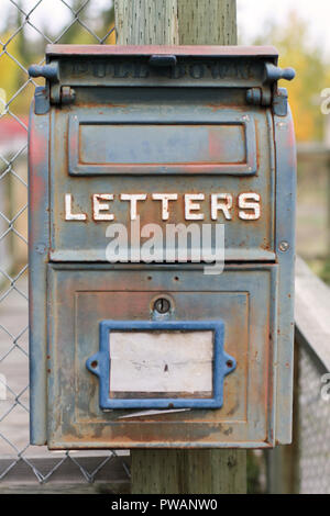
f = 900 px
The physical length of the mail slot flap seen at (152,178) comes to roughly 10.6 inches.
The mail slot flap seen at (152,178) sits 43.0 inches from the camera.
